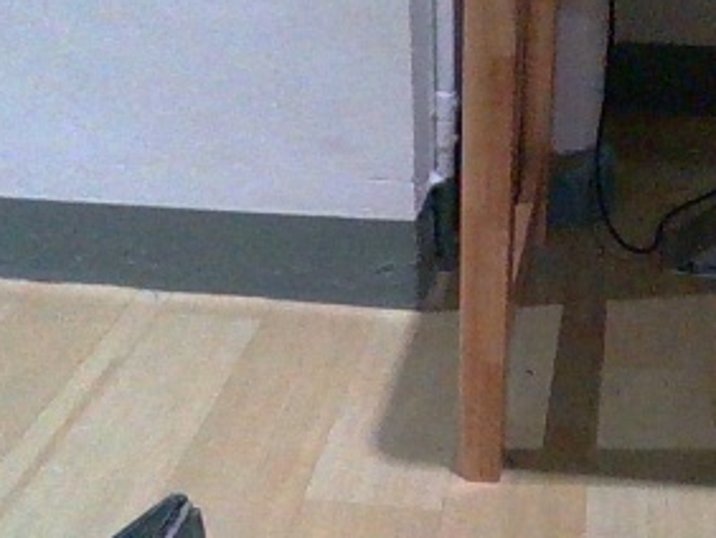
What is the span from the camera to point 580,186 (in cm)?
125.8

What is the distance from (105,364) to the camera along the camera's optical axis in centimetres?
107.6

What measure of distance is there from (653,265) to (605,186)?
17.1 cm

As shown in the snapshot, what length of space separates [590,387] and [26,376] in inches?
22.11

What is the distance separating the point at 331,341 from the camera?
3.550ft

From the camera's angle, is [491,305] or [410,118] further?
[410,118]

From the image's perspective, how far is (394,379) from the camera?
101.5 centimetres

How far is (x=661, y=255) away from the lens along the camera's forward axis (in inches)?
47.82

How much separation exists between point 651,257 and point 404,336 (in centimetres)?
34.3

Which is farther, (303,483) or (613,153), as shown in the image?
(613,153)

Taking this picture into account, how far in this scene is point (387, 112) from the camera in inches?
41.01

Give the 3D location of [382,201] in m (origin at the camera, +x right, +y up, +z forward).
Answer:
(0.028, 0.070, 1.087)

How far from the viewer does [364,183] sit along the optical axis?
1.081 meters

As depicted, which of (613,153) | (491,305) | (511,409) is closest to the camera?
(491,305)

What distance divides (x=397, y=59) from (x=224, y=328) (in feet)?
1.121

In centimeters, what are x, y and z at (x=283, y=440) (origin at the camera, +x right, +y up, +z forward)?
(-6.7, -15.8, 94.7)

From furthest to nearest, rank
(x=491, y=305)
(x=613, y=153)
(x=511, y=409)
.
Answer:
(x=613, y=153)
(x=511, y=409)
(x=491, y=305)

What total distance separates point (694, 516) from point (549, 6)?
555mm

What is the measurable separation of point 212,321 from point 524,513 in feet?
1.456

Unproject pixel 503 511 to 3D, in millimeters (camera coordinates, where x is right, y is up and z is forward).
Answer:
(123, -204, 837)

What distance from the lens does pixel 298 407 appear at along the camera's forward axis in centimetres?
98.8

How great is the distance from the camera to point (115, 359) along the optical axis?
3.541 ft
